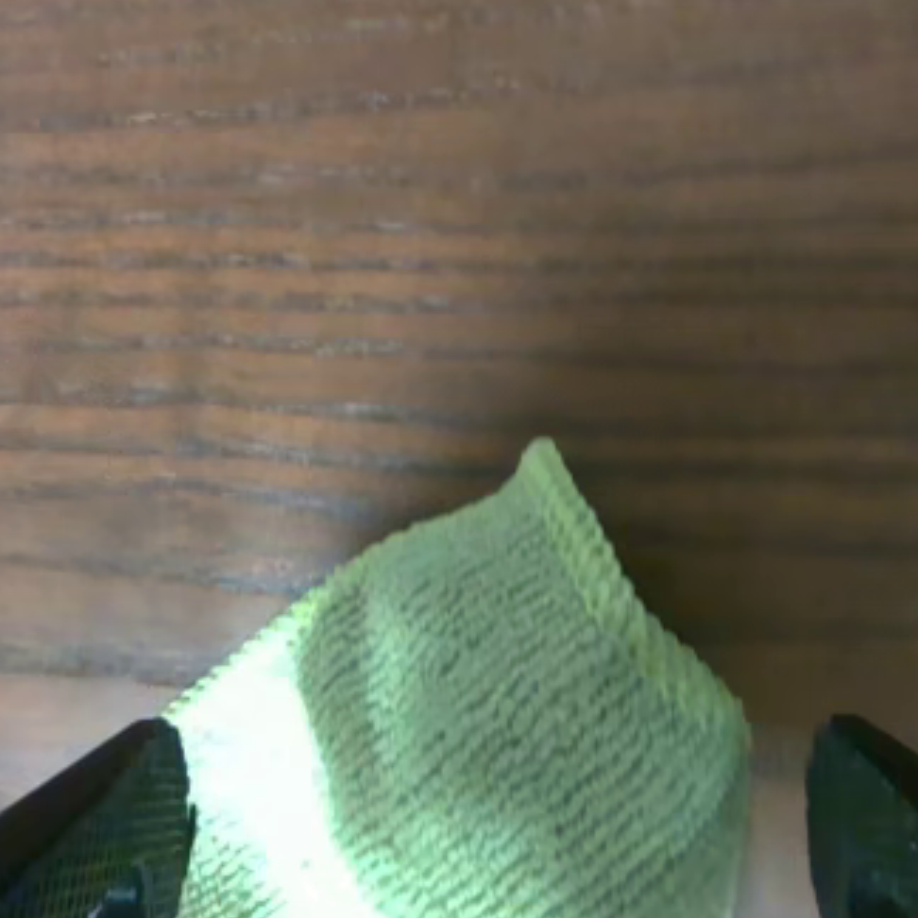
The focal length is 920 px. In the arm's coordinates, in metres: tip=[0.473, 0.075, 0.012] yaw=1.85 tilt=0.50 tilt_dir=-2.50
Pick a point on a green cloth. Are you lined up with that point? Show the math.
Green cloth: pixel (466, 735)
Going straight down, the gripper lands at: (502, 762)
Gap right in the picture ≈ -0.005 m
Gap up in the picture ≈ 0.002 m
Picture right, in the arm's axes = (cos(yaw), sin(yaw)) = (cos(1.85), sin(1.85)) = (-0.276, 0.961)
Picture up, in the arm's axes = (-sin(yaw), cos(yaw)) = (-0.961, -0.276)
Move = gap right · picture right + gap up · picture up = -0.005 · (-0.276, 0.961) + 0.002 · (-0.961, -0.276) = (-0.001, -0.005) m
New position = tip + move = (0.473, 0.075) + (-0.001, -0.005) = (0.472, 0.070) m
Distance to move = √((-0.001)² + (-0.005)²) = 0.005 m
Lined up (within 0.02 m)? 0.005 < 0.02, so yes
